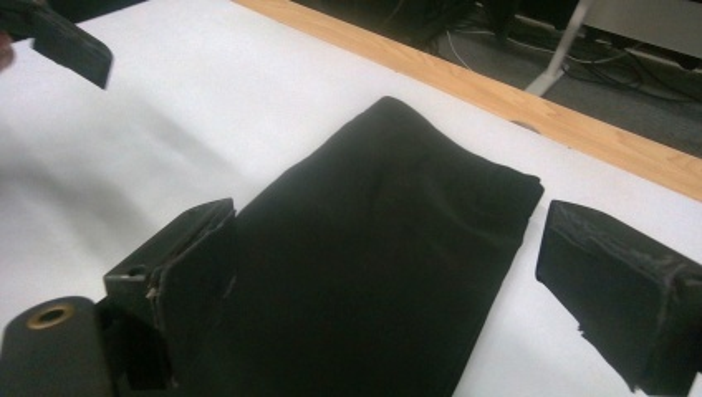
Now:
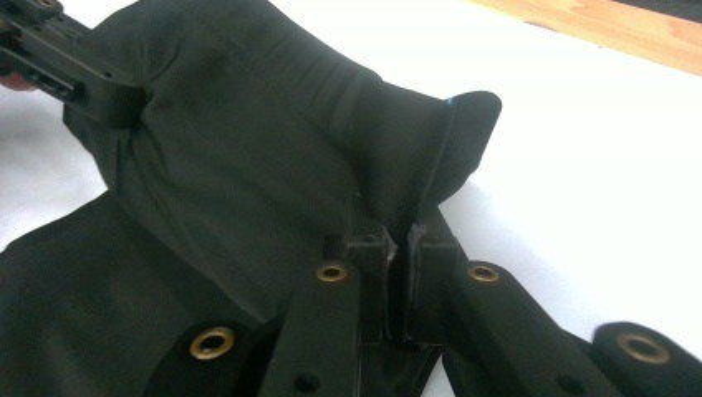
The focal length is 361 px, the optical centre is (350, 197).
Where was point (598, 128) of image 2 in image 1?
hidden
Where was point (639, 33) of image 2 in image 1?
[596, 138]
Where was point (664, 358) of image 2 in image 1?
on the gripper
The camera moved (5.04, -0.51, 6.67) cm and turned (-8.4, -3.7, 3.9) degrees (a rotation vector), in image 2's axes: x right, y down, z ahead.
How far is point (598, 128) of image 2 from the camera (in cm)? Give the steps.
Match in image 1: hidden, so can't triangulate
Estimated depth ≈ 20.5 cm
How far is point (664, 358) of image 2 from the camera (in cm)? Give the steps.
Match in image 1: it moves with the camera, so can't triangulate
Estimated depth ≈ 5.3 cm
